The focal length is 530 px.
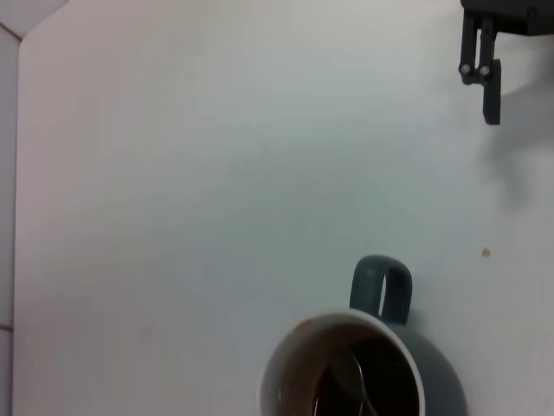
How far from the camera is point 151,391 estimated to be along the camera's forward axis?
0.381 meters

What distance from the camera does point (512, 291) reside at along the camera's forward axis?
0.974 ft

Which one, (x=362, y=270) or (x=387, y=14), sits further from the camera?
(x=387, y=14)

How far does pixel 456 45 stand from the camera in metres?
0.373

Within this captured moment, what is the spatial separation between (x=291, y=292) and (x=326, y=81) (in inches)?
6.62

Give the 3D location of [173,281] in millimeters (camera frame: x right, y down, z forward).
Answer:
(-76, 55, 409)

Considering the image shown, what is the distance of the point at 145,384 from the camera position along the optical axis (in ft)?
1.264

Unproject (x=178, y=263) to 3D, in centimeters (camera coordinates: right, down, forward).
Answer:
(-7.2, 4.2, 41.3)

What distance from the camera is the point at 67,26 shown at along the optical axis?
616 millimetres

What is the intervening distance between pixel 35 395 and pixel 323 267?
261 mm

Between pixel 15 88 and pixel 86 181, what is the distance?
7.76 inches

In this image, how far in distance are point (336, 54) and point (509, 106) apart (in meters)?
0.141

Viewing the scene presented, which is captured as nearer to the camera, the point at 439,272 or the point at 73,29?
the point at 439,272

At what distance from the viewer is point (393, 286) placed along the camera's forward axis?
27.0cm

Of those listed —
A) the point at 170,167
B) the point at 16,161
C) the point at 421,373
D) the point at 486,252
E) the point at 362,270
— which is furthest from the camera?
the point at 16,161

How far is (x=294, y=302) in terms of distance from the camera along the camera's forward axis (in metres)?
0.355

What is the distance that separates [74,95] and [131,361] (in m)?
0.301

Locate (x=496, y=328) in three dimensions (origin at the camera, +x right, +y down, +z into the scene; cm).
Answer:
(12.4, 6.5, 29.4)

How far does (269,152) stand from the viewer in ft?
1.355

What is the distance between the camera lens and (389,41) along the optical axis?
1.314 feet

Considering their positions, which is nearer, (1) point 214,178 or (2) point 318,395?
(2) point 318,395

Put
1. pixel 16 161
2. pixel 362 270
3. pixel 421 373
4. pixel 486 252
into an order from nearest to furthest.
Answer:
pixel 421 373
pixel 362 270
pixel 486 252
pixel 16 161

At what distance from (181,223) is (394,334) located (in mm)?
237
